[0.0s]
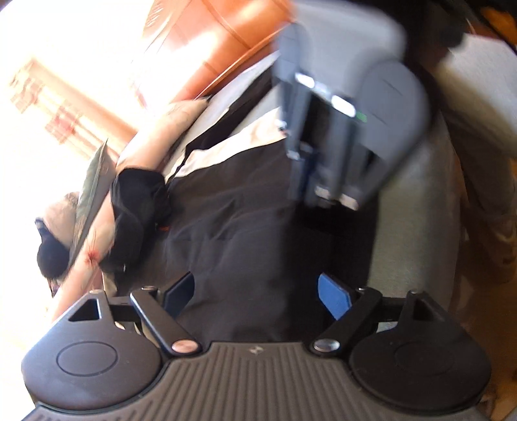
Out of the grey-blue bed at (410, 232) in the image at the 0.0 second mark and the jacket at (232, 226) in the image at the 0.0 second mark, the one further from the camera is the jacket.
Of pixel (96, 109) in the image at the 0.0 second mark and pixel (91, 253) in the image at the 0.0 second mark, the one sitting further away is pixel (96, 109) in the image at the 0.0 second mark.
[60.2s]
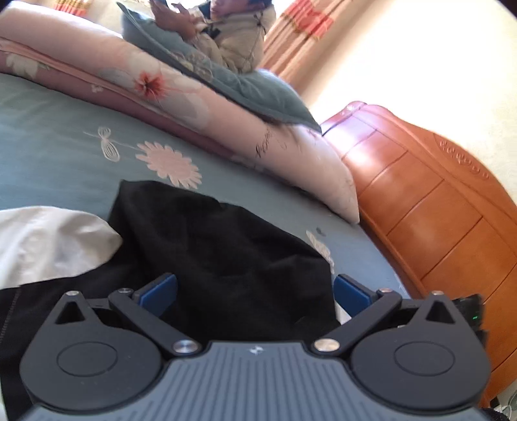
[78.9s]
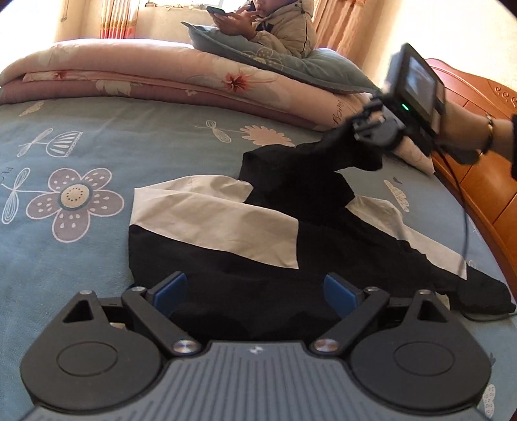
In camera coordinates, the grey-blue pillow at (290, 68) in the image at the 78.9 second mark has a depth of 25.6 inches.
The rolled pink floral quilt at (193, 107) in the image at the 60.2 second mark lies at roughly 19.9 inches from the camera.
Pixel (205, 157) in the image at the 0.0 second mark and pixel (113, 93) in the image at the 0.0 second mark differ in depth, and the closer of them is pixel (205, 157) in the image at the 0.0 second mark.
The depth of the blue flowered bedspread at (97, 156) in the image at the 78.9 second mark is 14.9 inches.
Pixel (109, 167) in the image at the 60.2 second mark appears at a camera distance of 12.4 inches.
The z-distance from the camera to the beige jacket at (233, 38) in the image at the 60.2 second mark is 24.0 inches.
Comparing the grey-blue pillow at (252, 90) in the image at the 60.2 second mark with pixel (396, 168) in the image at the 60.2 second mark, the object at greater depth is pixel (396, 168) in the image at the 60.2 second mark.
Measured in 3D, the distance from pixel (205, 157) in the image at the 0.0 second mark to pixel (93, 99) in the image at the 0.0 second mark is 101.0 inches.
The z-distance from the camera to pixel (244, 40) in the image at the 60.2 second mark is 24.2 inches.
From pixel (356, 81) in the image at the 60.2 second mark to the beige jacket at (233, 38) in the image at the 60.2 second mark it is 56.2 inches.
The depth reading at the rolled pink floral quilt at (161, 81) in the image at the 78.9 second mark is 23.6 inches.
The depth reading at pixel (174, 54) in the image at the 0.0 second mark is 40.8 inches.
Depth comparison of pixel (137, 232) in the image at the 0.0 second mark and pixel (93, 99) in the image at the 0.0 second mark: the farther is pixel (93, 99) in the image at the 0.0 second mark.
